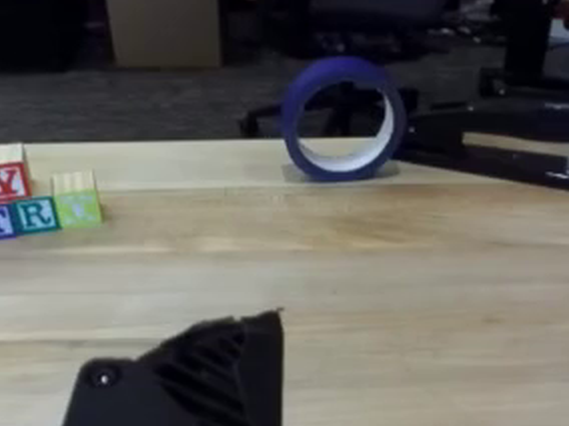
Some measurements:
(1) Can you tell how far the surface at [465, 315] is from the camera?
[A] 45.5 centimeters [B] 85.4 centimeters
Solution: A
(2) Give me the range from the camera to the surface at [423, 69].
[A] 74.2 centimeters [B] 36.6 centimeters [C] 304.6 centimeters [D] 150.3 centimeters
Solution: C
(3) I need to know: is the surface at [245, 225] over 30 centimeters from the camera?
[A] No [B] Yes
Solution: B
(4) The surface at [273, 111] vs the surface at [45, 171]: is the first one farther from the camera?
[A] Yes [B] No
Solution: A
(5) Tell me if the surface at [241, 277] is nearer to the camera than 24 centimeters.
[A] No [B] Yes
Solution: A
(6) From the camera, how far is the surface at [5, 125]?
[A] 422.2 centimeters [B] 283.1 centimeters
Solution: B
